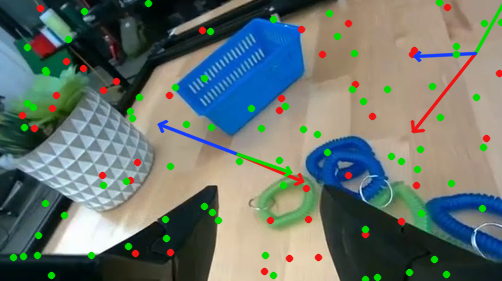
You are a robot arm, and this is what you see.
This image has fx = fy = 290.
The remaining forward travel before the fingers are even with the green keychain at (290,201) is 13.8 centimetres.
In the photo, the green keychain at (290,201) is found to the right of the gripper.
